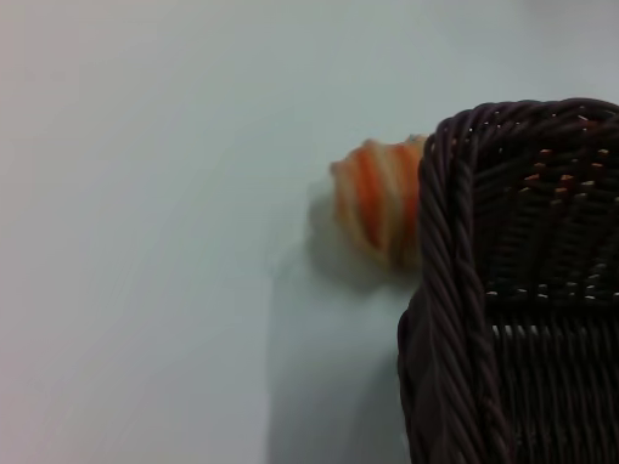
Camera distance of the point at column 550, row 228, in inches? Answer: 12.5 inches
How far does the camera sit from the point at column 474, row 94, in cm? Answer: 41.0 centimeters
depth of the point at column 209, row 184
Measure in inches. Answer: 13.8 inches
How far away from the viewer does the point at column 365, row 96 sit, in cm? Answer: 39.5 centimeters
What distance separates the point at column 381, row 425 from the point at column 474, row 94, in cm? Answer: 19.6 centimeters
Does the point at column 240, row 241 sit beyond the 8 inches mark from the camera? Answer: Yes
